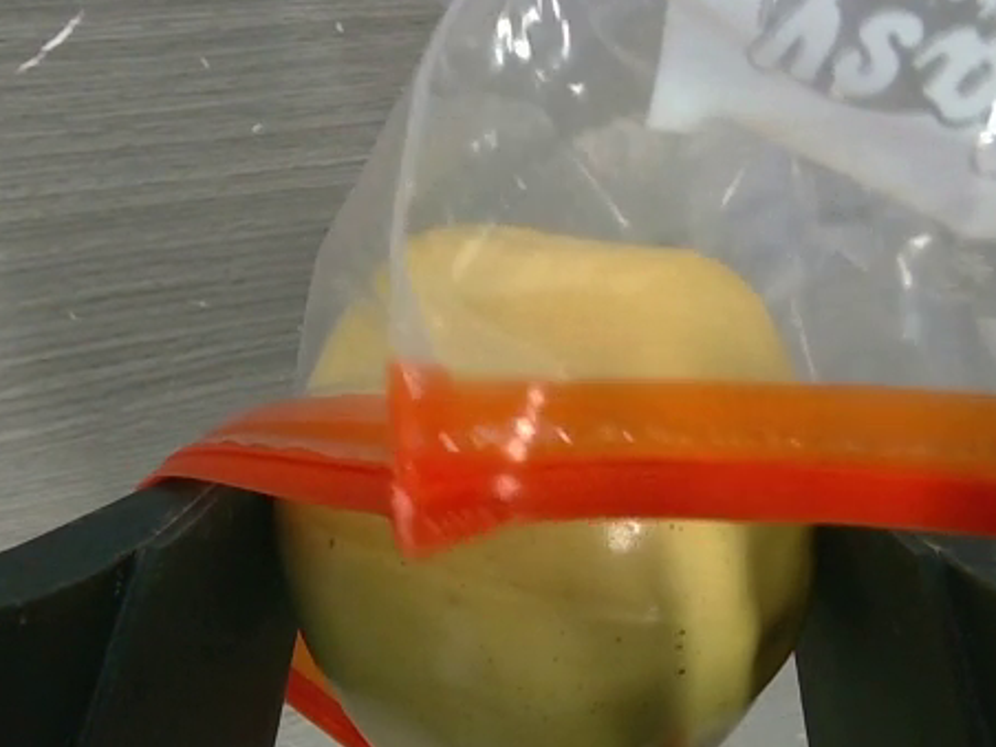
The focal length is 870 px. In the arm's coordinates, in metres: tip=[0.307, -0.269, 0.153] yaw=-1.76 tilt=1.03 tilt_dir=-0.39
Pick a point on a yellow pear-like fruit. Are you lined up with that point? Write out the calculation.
Yellow pear-like fruit: at (536, 675)
Going straight down, the gripper lands at: (541, 430)
Offset right in the picture ≈ -0.014 m
Offset up in the picture ≈ -0.029 m
Picture right, in the arm's axes = (cos(yaw), sin(yaw)) = (cos(-1.76), sin(-1.76)) = (-0.188, -0.982)
Picture up, in the arm's axes = (-sin(yaw), cos(yaw)) = (0.982, -0.188)
Move = offset right * picture right + offset up * picture up = -0.014 * (-0.188, -0.982) + (-0.029) * (0.982, -0.188) = (-0.026, 0.019) m
Target = tip + move = (0.307, -0.269) + (-0.026, 0.019) = (0.281, -0.250) m
Length of the move = sqrt((-0.026)^2 + 0.019^2) = 0.032 m
Lined up (within 0.02 m)? 0.032 >= 0.02, so no
